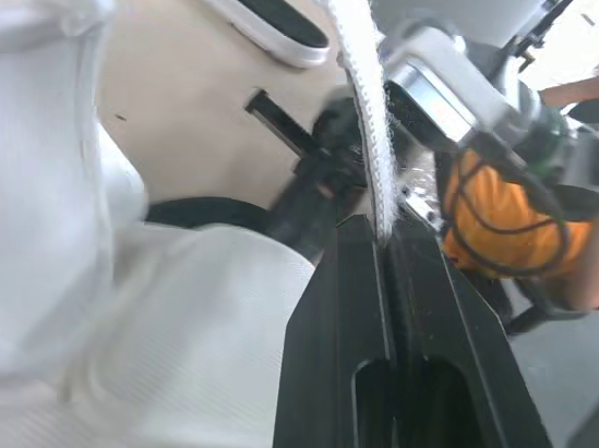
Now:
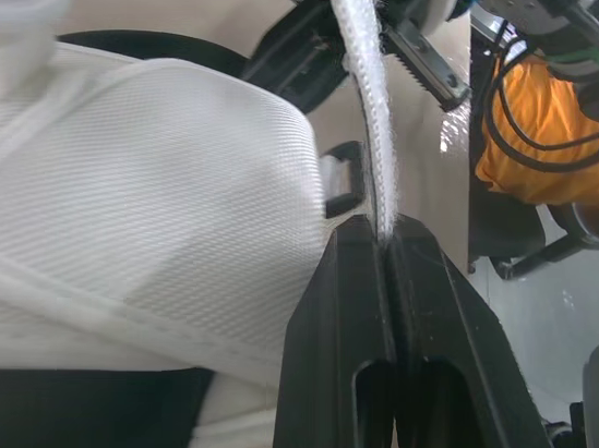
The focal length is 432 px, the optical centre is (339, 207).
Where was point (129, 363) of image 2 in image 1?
out of view
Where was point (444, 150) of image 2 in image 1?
hidden
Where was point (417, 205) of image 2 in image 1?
hidden
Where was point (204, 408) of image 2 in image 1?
out of view
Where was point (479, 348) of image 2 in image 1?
on the gripper
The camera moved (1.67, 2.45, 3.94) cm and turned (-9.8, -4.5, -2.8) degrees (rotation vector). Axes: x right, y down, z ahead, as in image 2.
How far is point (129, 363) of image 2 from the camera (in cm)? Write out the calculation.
Same point in image 1: out of view, so can't triangulate
Depth ≈ 9.0 cm
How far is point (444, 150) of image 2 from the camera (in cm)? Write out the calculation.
Same point in image 1: hidden, so can't triangulate
Depth ≈ 28.8 cm
